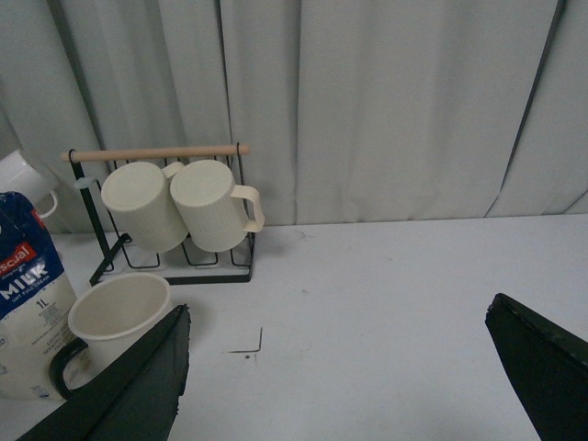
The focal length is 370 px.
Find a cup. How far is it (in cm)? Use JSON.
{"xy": [207, 195], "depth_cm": 41.3}
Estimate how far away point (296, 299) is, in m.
0.480
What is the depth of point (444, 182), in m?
0.592
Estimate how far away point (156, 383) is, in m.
0.079
